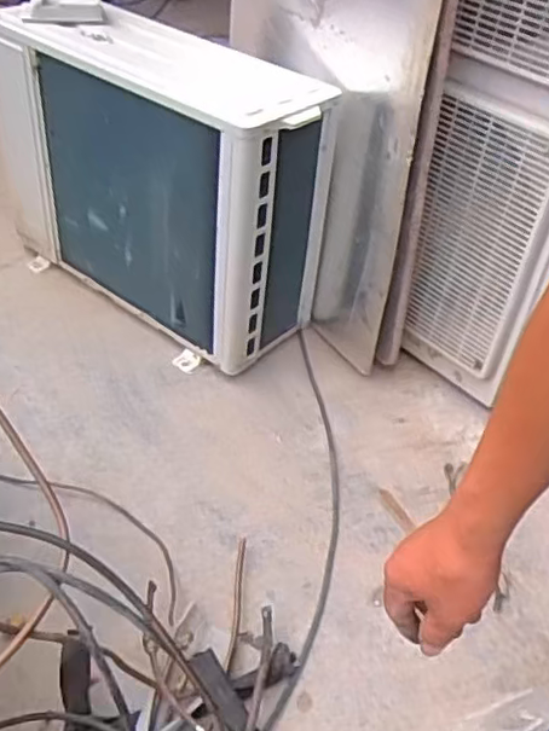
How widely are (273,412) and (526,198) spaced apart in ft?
2.089

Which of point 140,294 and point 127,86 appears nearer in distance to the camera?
point 127,86

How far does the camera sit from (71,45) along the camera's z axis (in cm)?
143.3

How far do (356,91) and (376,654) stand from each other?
38.16 inches

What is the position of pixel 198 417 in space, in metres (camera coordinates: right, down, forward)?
(-0.152, 0.104, 1.460)

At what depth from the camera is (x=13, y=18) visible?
1498mm

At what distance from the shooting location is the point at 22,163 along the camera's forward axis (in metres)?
1.714

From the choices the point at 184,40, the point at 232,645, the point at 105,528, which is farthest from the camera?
the point at 184,40

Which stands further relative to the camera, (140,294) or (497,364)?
(140,294)

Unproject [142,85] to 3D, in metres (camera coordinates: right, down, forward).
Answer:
(-0.245, -0.519, 1.324)

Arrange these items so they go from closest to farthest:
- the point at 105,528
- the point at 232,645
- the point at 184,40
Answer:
1. the point at 232,645
2. the point at 105,528
3. the point at 184,40

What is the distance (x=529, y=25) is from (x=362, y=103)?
1.017 feet

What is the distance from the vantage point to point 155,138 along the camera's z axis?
132.1cm

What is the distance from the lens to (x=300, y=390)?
1534 millimetres

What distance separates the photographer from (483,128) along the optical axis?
4.126 ft

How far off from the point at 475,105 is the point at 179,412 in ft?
2.633

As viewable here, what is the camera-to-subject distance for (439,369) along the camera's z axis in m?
1.583

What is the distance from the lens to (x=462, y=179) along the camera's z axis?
135.8 cm

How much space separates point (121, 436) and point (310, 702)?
61.1cm

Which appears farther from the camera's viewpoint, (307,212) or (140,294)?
(140,294)

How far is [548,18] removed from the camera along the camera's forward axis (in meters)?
1.085

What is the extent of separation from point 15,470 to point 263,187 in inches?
26.81

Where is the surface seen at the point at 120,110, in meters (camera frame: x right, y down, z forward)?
(-0.290, -0.481, 1.352)
